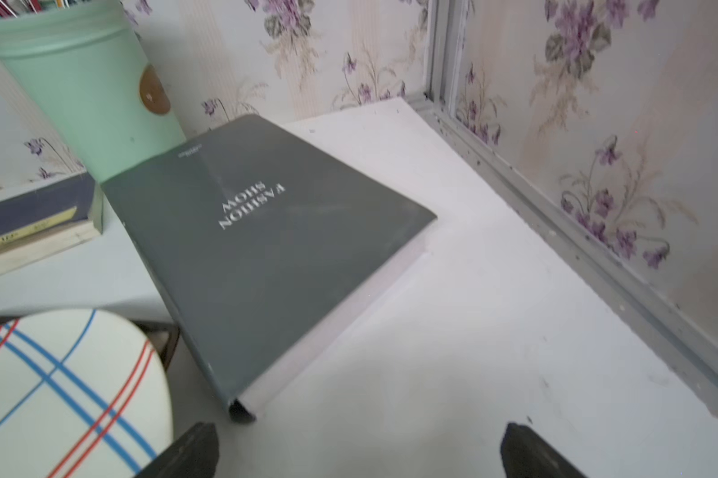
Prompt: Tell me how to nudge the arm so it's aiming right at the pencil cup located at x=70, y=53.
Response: left by 9.2 in and up by 4.9 in

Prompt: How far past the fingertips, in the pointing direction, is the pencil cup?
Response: 8.9 in

